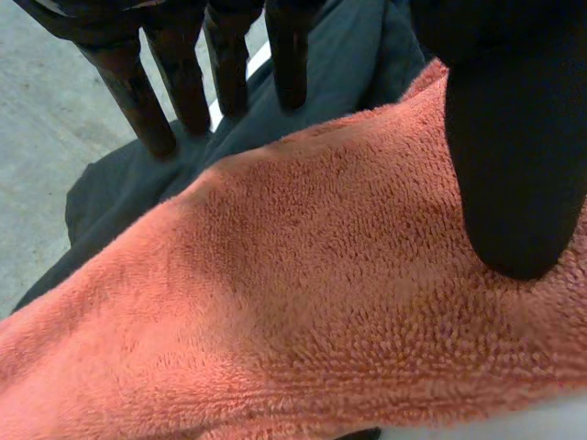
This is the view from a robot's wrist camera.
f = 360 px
Relative to the camera, pixel (x=44, y=178) sits at a depth of 514 millimetres.
Relative to the camera, pixel (x=54, y=159) sits at a depth of 523 millimetres.
Relative to the camera, pixel (x=60, y=167) sits at a depth of 528 millimetres.
Relative to the camera, pixel (x=63, y=218) sits at a depth of 530 millimetres.
Relative to the camera, pixel (x=23, y=197) sits at a depth of 498 millimetres.
